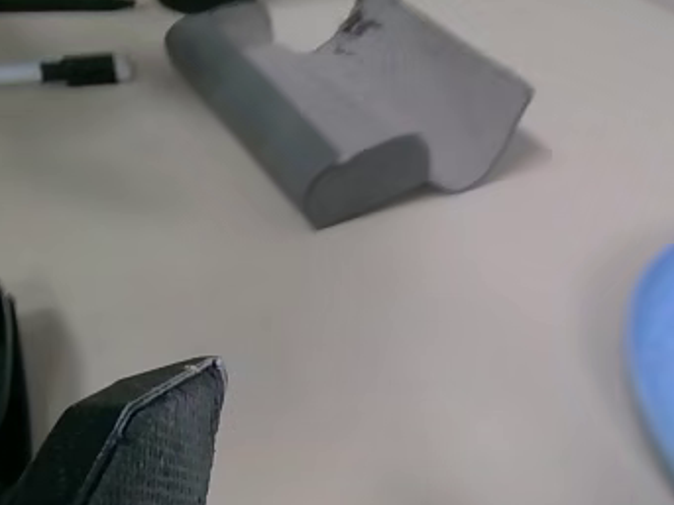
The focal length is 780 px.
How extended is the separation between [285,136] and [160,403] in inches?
10.04

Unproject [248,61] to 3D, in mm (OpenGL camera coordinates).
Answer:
(-39, 86, -370)

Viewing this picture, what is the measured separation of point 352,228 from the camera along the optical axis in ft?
1.060

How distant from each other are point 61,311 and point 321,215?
0.102 meters

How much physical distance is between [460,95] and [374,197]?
9.5 cm

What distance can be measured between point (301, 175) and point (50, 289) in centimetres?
10.2

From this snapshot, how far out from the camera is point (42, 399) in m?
0.246

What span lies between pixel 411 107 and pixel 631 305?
0.176 m

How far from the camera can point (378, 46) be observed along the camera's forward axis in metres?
0.426

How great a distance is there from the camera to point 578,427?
240 millimetres

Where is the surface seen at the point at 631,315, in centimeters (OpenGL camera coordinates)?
(10.0, -2.1, -25.5)

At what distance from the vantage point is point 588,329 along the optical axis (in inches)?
10.99

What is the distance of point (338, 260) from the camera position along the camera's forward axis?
0.306 m

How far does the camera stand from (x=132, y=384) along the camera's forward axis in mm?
85

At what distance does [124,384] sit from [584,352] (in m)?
0.215

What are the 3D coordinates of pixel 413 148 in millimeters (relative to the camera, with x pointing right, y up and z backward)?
(32, 42, -318)

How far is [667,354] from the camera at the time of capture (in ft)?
0.832

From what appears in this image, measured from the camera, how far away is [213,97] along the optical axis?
0.375 meters
